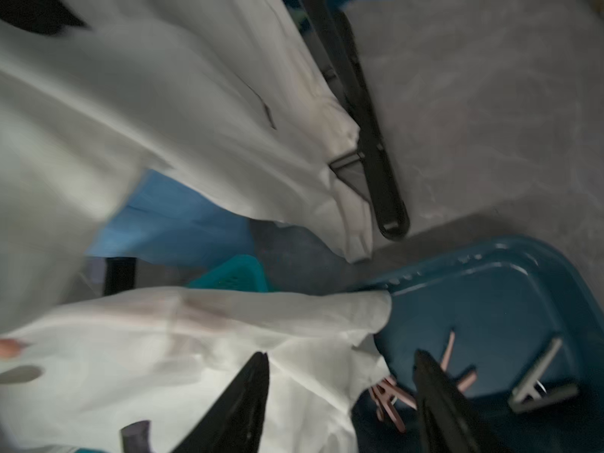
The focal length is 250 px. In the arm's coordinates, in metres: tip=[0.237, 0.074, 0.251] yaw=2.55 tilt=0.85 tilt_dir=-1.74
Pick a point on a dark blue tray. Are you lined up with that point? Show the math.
Dark blue tray: pixel (504, 290)
Going straight down, the gripper lands at: (420, 324)
Offset right in the picture ≈ 0.090 m
Offset up in the picture ≈ 0.036 m
Picture right, in the arm's axes = (cos(yaw), sin(yaw)) = (cos(2.55), sin(2.55)) = (-0.830, 0.558)
Picture up, in the arm's axes = (-sin(yaw), cos(yaw)) = (-0.558, -0.830)
Move = offset right · picture right + offset up · picture up = 0.090 · (-0.830, 0.558) + 0.036 · (-0.558, -0.830) = (-0.095, 0.020) m
Target = tip + move = (0.237, 0.074) + (-0.095, 0.020) = (0.142, 0.094) m
Length of the move = √((-0.095)² + 0.020²) = 0.097 m
Lined up (within 0.02 m)? 0.097 ≥ 0.02, so no
